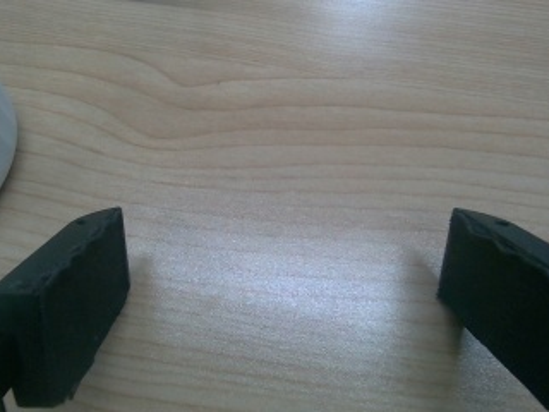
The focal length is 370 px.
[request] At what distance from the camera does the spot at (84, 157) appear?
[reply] Close to 12.2 cm.
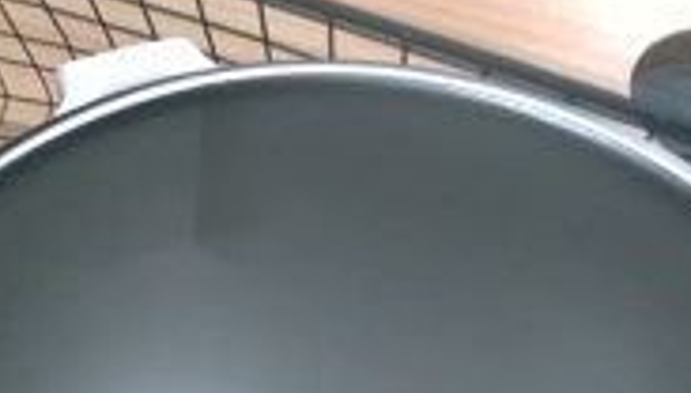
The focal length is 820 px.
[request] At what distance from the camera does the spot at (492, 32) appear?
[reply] Close to 24.8 cm.
